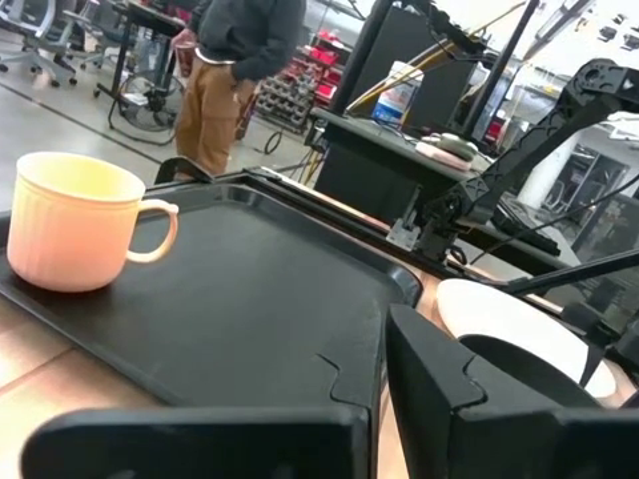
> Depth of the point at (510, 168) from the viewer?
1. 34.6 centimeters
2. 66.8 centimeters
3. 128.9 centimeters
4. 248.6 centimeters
2. 66.8 centimeters
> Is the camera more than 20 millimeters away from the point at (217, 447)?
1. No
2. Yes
2. Yes
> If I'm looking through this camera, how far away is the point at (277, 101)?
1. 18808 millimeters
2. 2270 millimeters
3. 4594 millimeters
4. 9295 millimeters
3. 4594 millimeters
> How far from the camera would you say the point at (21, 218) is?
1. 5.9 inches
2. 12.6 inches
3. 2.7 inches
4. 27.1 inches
2. 12.6 inches
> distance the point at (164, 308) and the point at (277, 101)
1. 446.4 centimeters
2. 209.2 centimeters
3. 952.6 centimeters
1. 446.4 centimeters
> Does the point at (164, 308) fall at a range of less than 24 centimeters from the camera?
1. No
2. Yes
1. No
